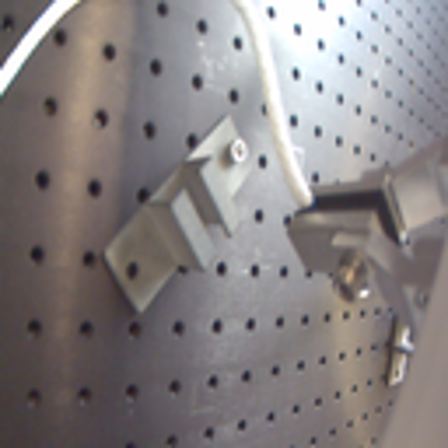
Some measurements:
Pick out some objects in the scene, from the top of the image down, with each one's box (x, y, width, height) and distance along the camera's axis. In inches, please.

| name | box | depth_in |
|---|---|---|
| metal bracket | [105, 119, 147, 193] | 6.7 |
| silver screw | [231, 140, 17, 24] | 8.1 |
| metal bracket | [385, 318, 28, 67] | 12.8 |

